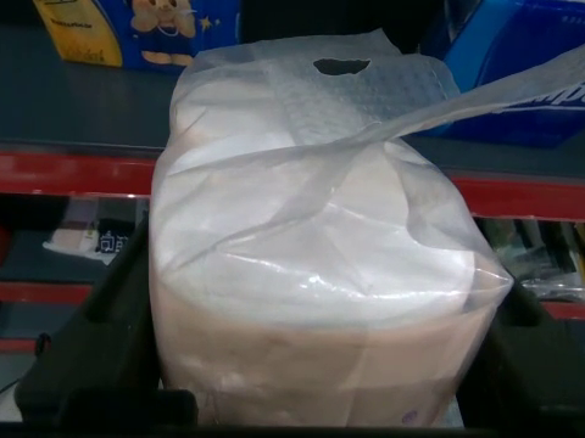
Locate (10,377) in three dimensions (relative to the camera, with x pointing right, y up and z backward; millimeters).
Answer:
(-737, -416, -988)

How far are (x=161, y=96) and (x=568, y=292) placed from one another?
81.8 centimetres

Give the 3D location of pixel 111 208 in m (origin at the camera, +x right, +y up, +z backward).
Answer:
(-0.320, 0.018, -0.686)

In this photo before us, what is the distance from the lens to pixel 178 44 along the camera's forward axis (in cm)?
33.5

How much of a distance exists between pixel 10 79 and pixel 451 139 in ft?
1.328

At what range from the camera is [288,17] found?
1.103ft

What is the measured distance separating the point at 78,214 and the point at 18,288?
0.550 ft

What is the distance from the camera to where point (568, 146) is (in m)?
0.400

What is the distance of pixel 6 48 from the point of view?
0.354 metres

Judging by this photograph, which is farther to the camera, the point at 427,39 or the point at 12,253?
the point at 12,253

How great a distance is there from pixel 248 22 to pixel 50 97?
0.186 meters

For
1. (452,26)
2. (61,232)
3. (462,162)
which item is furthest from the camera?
(61,232)

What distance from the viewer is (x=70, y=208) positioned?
0.698 m

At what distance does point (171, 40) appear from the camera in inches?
13.01

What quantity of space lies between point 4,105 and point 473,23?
0.370 metres

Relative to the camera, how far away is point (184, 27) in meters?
0.318

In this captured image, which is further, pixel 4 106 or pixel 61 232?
pixel 61 232

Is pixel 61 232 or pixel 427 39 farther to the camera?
pixel 61 232

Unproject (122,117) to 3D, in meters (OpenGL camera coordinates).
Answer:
(-0.149, 0.089, -0.340)

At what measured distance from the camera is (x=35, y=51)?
1.175 ft

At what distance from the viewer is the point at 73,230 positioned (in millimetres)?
679

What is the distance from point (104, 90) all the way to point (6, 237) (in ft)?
1.623

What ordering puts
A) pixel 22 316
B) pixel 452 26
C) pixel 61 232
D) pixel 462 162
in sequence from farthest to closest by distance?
pixel 22 316, pixel 61 232, pixel 462 162, pixel 452 26
